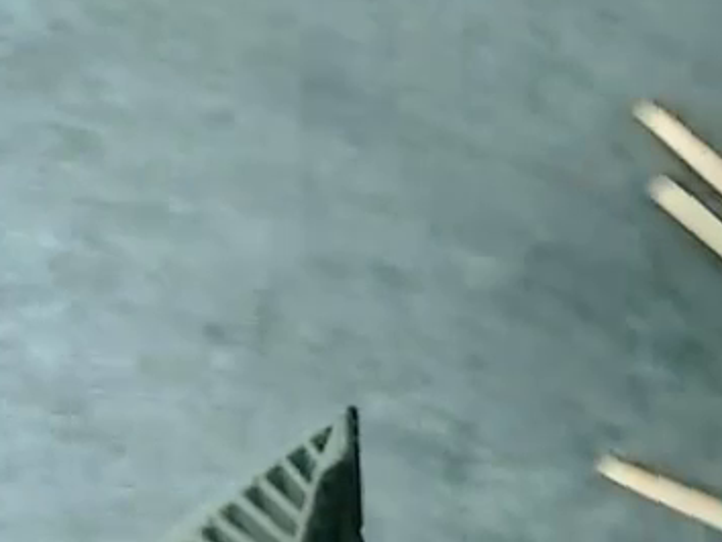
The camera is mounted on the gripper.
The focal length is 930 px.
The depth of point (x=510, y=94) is 18 centimetres.
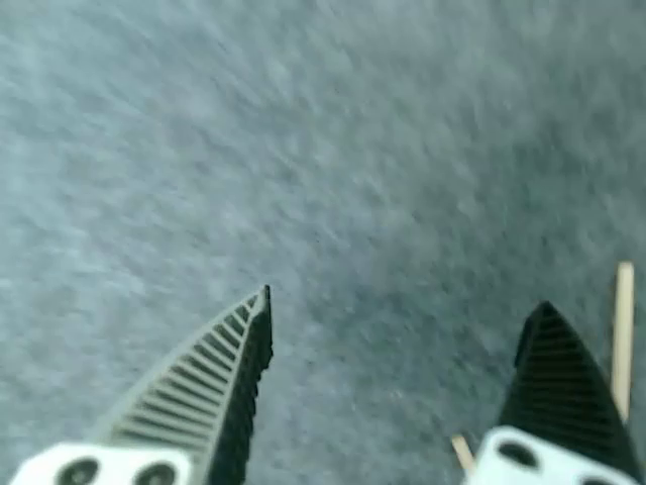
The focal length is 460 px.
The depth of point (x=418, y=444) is 18 centimetres.
